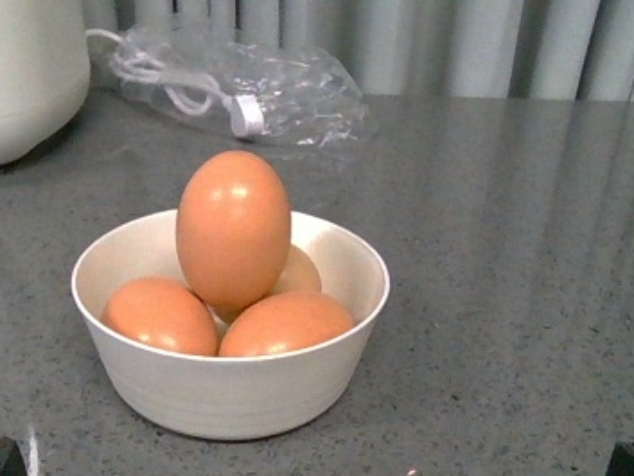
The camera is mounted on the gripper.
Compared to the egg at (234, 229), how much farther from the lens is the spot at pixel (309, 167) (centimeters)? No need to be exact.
26 centimeters.
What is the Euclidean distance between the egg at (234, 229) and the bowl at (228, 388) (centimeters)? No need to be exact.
6 centimeters.
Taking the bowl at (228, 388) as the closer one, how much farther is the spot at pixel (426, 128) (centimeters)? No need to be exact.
38 centimeters.
